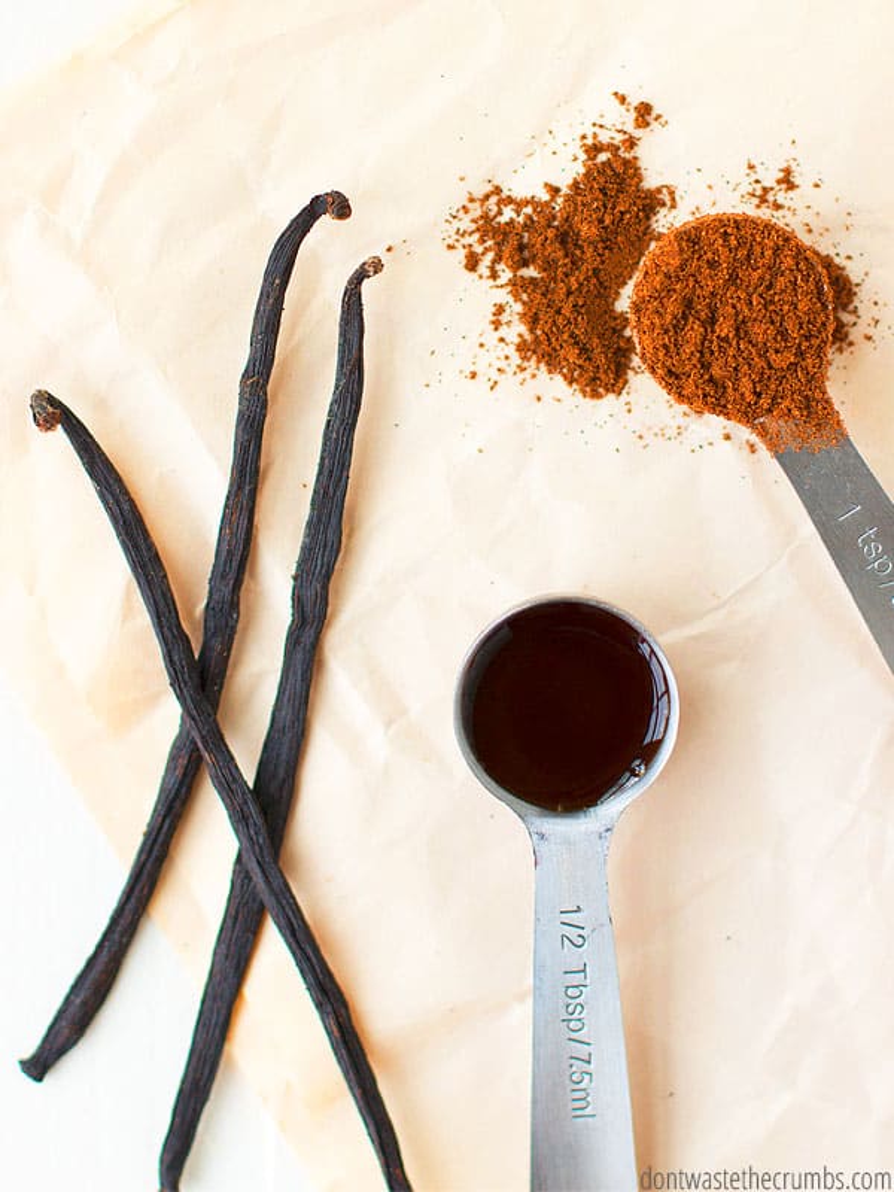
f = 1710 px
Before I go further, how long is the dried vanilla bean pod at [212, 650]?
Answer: 14.9cm
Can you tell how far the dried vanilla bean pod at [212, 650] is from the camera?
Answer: 27.7cm
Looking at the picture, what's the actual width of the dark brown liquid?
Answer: 3.2cm
